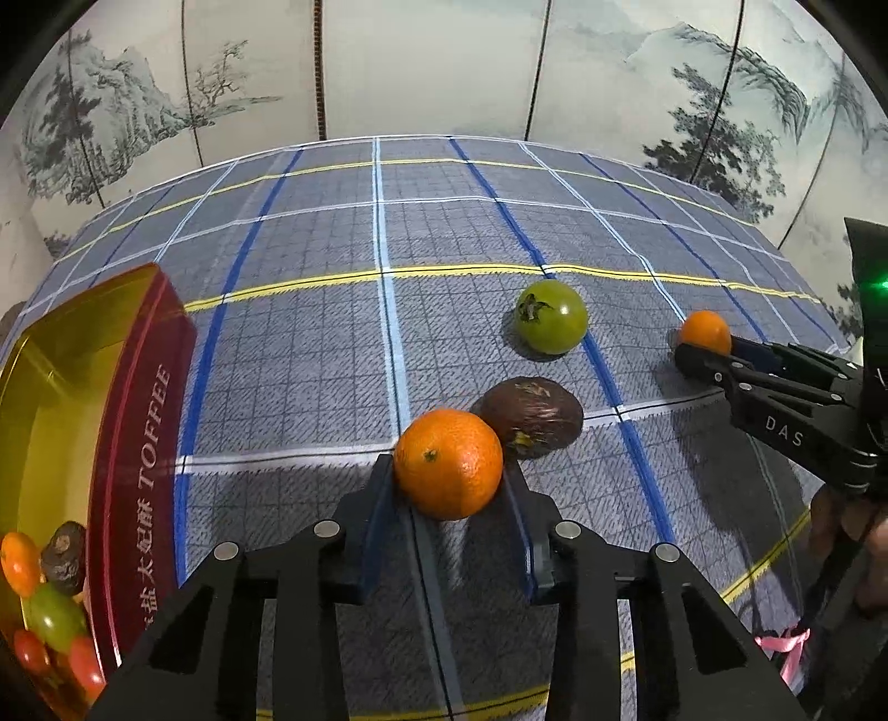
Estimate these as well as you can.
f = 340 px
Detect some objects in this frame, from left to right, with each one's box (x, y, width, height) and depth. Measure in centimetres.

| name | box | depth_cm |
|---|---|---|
| dark brown dried fruit | [477, 377, 106, 81] | 11.9 |
| green tomato | [514, 279, 74, 77] | 14.8 |

